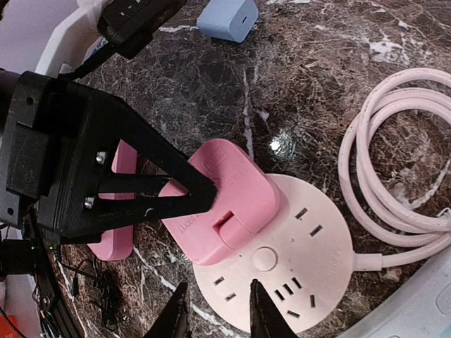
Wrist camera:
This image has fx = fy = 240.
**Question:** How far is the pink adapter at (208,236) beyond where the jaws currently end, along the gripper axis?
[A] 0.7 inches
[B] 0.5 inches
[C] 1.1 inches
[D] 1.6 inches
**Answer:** [D] 1.6 inches

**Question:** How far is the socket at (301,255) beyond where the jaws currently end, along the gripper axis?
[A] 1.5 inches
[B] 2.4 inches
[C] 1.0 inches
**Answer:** [C] 1.0 inches

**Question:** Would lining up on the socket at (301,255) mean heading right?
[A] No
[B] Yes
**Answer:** [B] Yes

